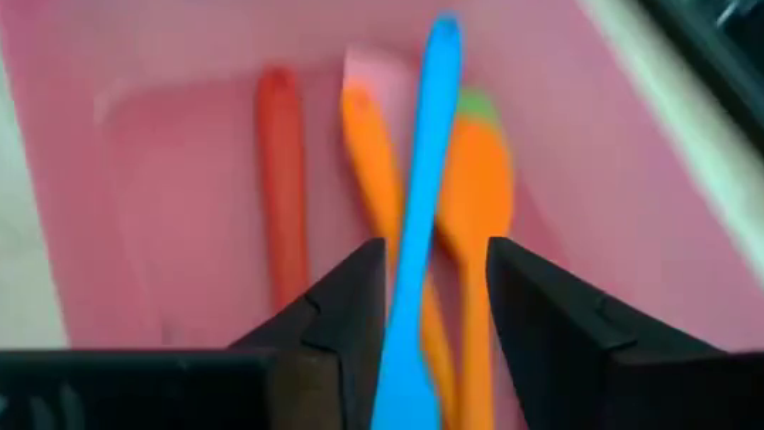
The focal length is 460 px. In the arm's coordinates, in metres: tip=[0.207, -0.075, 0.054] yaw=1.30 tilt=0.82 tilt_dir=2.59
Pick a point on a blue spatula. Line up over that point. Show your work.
Blue spatula: pixel (428, 132)
Where the gripper would land: (366, 302)
Gap right in the image ~ 0.016 m
Gap up in the image ~ 0.058 m
Image right, in the arm's axes = (cos(yaw), sin(yaw)) = (cos(1.30), sin(1.30)) = (0.267, 0.964)
Image up, in the arm's axes = (-sin(yaw), cos(yaw)) = (-0.964, 0.267)
Move = gap right * image right + gap up * image up = 0.016 * (0.267, 0.964) + 0.058 * (-0.964, 0.267) = (-0.052, 0.031) m
Target = tip + move = (0.207, -0.075) + (-0.052, 0.031) = (0.155, -0.044) m
Distance to move = sqrt((-0.052)**2 + 0.031**2) = 0.061 m
Lined up already (within 0.02 m)? 0.061 >= 0.02, so no
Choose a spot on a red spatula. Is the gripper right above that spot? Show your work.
Red spatula: pixel (279, 189)
Where the gripper would land: (366, 302)
Gap right in the image ~ -0.036 m
Gap up in the image ~ 0.036 m
Image right, in the arm's axes = (cos(yaw), sin(yaw)) = (cos(1.30), sin(1.30)) = (0.267, 0.964)
Image up, in the arm's axes = (-sin(yaw), cos(yaw)) = (-0.964, 0.267)
Move = gap right * image right + gap up * image up = -0.036 * (0.267, 0.964) + 0.036 * (-0.964, 0.267) = (-0.044, -0.025) m
Target = tip + move = (0.207, -0.075) + (-0.044, -0.025) = (0.163, -0.100) m
Distance to move = sqrt((-0.044)**2 + (-0.025)**2) = 0.051 m
Lined up (within 0.02 m)? 0.051 >= 0.02, so no
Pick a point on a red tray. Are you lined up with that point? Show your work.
Red tray: pixel (63, 145)
Where the gripper would land: (366, 302)
Gap right in the image ~ -0.111 m
Gap up in the image ~ 0.047 m
Image right, in the arm's axes = (cos(yaw), sin(yaw)) = (cos(1.30), sin(1.30)) = (0.267, 0.964)
Image up, in the arm's axes = (-sin(yaw), cos(yaw)) = (-0.964, 0.267)
Move = gap right * image right + gap up * image up = -0.111 * (0.267, 0.964) + 0.047 * (-0.964, 0.267) = (-0.075, -0.094) m
Target = tip + move = (0.207, -0.075) + (-0.075, -0.094) = (0.132, -0.169) m
Distance to move = sqrt((-0.075)**2 + (-0.094)**2) = 0.120 m
Lined up (within 0.02 m)? 0.120 >= 0.02, so no
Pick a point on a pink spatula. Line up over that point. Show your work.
Pink spatula: pixel (382, 68)
Where the gripper would land: (366, 302)
Gap right in the image ~ 0.000 m
Gap up in the image ~ 0.093 m
Image right, in the arm's axes = (cos(yaw), sin(yaw)) = (cos(1.30), sin(1.30)) = (0.267, 0.964)
Image up, in the arm's axes = (-sin(yaw), cos(yaw)) = (-0.964, 0.267)
Move = gap right * image right + gap up * image up = 0.000 * (0.267, 0.964) + 0.093 * (-0.964, 0.267) = (-0.090, 0.025) m
Target = tip + move = (0.207, -0.075) + (-0.090, 0.025) = (0.117, -0.050) m
Distance to move = sqrt((-0.090)**2 + 0.025**2) = 0.093 m
Lined up already (within 0.02 m)? 0.093 >= 0.02, so no
